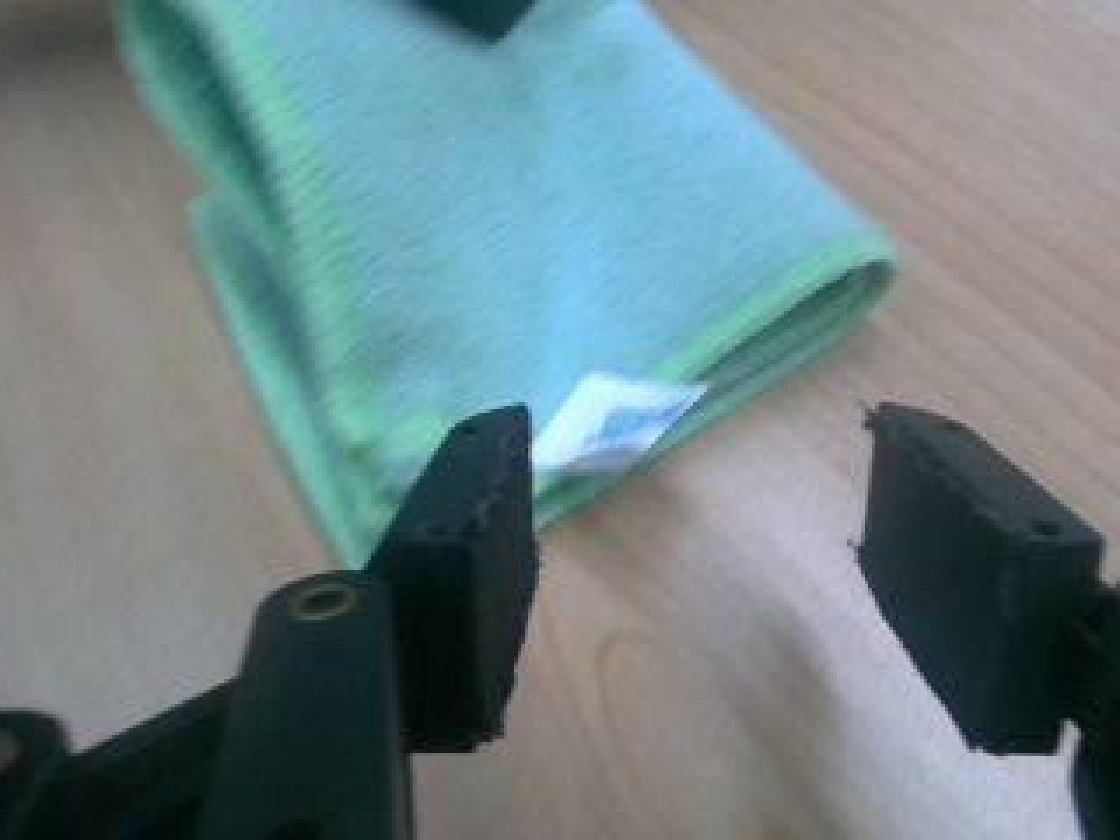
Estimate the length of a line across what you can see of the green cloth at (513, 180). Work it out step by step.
Physical size ≈ 13.2 cm
Edge pixels: (218, 293), (732, 98)
Size in the image = √((732 − 218)² + (293 − 98)²) = 550 px
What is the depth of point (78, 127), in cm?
22.0
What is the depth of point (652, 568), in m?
0.147
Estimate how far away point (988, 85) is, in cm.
20.2
